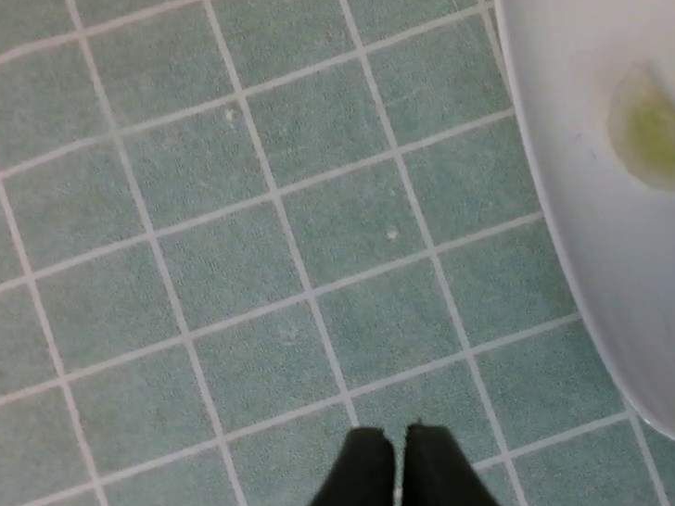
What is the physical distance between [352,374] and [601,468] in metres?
0.095

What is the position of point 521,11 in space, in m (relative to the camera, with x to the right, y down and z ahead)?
(0.066, -0.086, 0.300)

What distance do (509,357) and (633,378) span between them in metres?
0.044

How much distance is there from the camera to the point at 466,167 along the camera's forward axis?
0.309 metres

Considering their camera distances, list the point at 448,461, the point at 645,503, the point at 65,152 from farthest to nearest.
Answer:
the point at 65,152, the point at 645,503, the point at 448,461

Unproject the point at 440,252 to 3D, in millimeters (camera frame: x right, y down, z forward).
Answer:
(38, 0, 306)

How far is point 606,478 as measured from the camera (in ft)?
0.965

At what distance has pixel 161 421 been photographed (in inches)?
12.01

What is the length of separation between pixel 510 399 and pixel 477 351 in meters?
0.021

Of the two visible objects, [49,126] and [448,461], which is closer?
[448,461]

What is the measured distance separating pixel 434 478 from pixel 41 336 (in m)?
0.246

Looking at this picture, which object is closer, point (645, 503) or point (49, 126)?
point (645, 503)

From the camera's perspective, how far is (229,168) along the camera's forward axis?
1.031 ft

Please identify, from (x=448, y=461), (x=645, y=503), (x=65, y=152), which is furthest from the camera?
(x=65, y=152)

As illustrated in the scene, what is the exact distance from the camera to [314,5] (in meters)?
0.317

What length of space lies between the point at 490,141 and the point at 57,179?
16.0 cm

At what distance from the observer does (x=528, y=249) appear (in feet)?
0.997

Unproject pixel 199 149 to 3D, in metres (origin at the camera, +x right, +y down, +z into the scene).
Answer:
(-0.051, -0.038, 0.316)

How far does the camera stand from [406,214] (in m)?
0.308

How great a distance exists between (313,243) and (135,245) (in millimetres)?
65

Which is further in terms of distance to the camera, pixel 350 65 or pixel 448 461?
pixel 350 65

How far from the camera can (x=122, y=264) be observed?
312 millimetres

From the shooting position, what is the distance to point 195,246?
311 mm
